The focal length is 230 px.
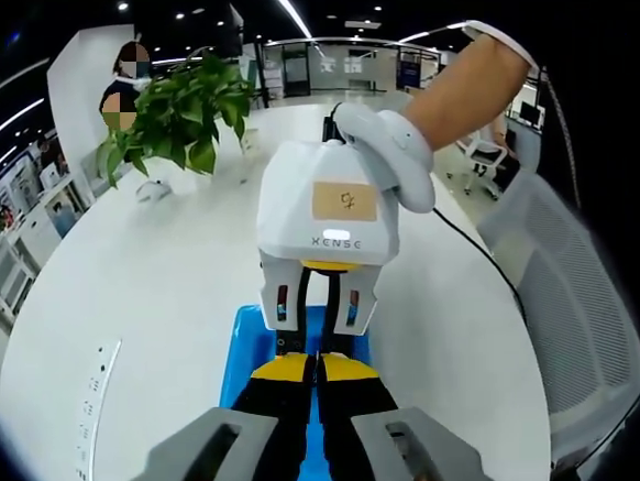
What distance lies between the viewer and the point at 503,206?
31.9 cm

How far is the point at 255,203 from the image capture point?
1.491 ft

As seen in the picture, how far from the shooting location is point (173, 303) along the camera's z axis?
0.893 feet

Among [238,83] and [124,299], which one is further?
[238,83]

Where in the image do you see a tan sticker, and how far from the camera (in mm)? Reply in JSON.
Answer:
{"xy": [343, 200], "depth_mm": 88}

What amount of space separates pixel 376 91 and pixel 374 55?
1.051 metres

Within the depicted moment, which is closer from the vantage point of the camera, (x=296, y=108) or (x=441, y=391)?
(x=441, y=391)

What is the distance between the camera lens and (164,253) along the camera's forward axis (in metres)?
0.350

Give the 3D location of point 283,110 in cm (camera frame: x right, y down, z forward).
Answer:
(-22.5, -82.1, 129.1)

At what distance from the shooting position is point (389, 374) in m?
0.203

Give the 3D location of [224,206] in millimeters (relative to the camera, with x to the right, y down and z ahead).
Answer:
(-197, -72, 451)

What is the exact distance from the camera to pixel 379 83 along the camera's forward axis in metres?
4.896

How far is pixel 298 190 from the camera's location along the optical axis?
0.296 feet

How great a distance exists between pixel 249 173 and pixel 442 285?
1.667 feet

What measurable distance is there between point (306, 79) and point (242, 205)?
6.232 metres

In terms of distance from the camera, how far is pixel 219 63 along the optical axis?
372 mm

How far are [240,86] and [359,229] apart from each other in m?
0.508
